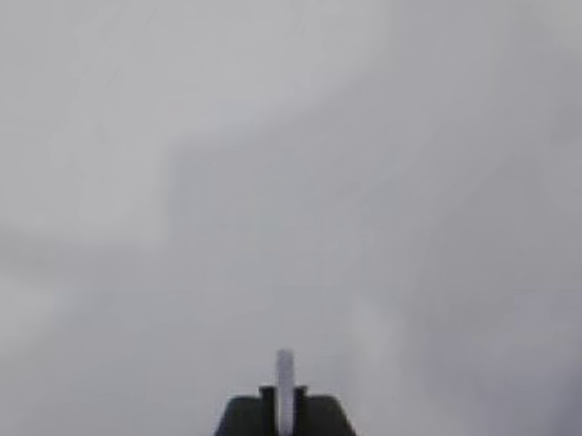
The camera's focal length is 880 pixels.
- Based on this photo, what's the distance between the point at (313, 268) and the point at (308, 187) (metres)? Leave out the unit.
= 0.027
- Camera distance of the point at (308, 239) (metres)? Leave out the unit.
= 0.268
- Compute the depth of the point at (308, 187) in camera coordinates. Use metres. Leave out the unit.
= 0.275
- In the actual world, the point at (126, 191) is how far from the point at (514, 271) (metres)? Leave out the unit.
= 0.121
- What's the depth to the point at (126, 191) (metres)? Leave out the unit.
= 0.277
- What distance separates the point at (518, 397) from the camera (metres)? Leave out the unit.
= 0.245
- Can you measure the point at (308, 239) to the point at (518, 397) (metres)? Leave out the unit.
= 0.077
